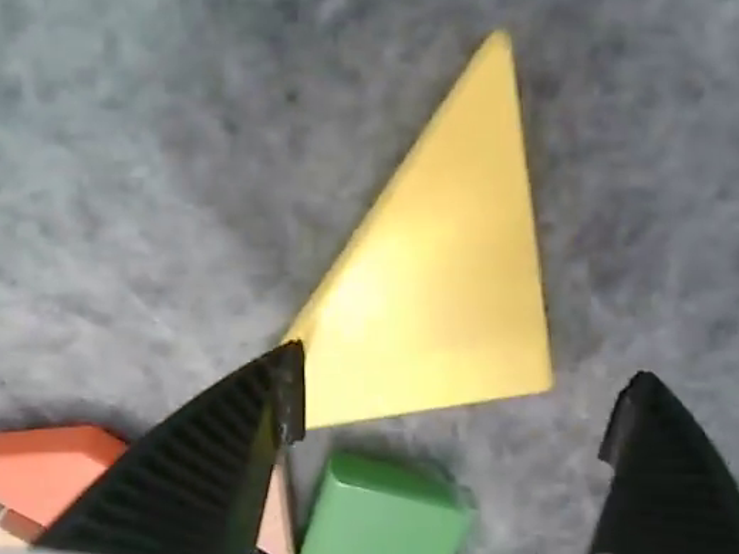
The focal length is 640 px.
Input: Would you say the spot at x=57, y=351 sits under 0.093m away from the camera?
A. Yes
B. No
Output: B. No
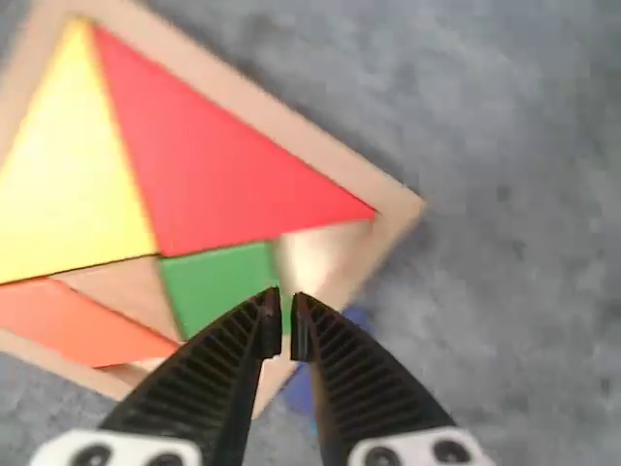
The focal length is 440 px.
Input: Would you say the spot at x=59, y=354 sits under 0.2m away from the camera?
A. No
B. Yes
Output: B. Yes
